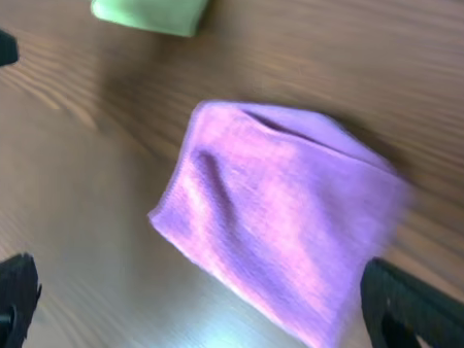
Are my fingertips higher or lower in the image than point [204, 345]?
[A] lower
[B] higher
B
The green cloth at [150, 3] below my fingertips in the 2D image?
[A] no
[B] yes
A
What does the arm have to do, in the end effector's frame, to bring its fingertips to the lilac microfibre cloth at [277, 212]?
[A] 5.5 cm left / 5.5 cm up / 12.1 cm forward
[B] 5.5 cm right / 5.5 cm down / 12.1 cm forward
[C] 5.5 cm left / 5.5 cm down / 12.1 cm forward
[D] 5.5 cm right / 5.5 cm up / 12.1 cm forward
B
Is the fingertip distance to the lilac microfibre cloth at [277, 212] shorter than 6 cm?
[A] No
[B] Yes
A
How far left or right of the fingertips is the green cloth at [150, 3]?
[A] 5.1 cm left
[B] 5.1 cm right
A
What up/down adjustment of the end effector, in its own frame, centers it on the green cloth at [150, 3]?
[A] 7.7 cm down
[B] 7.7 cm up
B
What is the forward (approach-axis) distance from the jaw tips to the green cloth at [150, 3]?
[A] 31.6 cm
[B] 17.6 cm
A
